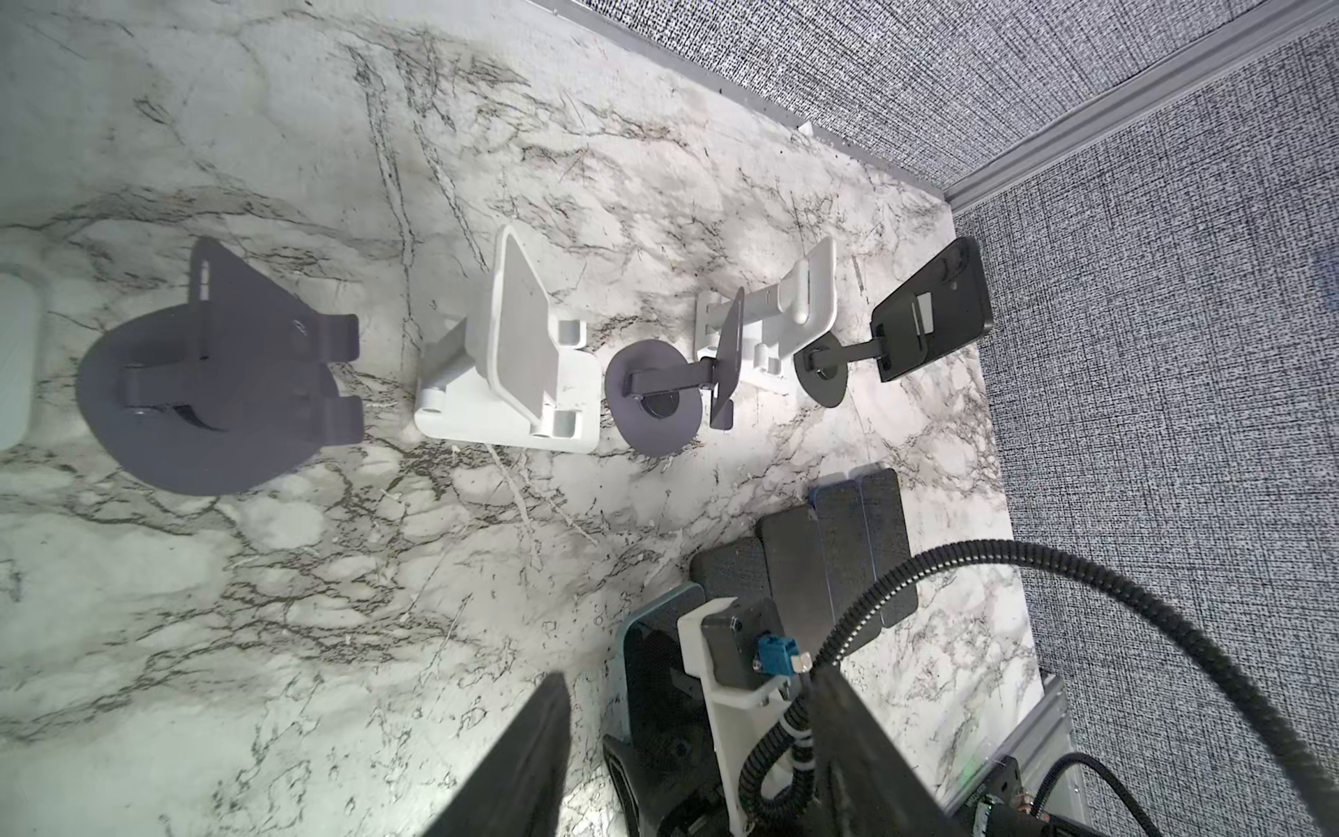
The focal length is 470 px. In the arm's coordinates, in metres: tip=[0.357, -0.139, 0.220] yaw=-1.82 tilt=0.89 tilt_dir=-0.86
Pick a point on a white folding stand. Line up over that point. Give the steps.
White folding stand: at (509, 385)
Spot straight below the gripper: (461, 602)
Offset right in the picture ≈ -0.012 m, ignoring height (the point only appears right of the landing spot because of the viewpoint)
Offset up in the picture ≈ 0.087 m
Picture right, in the arm's axes = (cos(yaw), sin(yaw)) = (cos(-1.82), sin(-1.82)) = (-0.247, -0.969)
Picture up, in the arm's axes = (-sin(yaw), cos(yaw)) = (0.969, -0.247)
Move = offset right · picture right + offset up · picture up = -0.012 · (-0.247, -0.969) + 0.087 · (0.969, -0.247) = (0.087, -0.010) m
Goal = tip + move = (0.357, -0.139) + (0.087, -0.010) = (0.444, -0.149) m
Length of the move = √(0.087² + (-0.010)²) = 0.088 m
Lined up to begin with (within 0.02 m)? 0.088 ≥ 0.02, so no
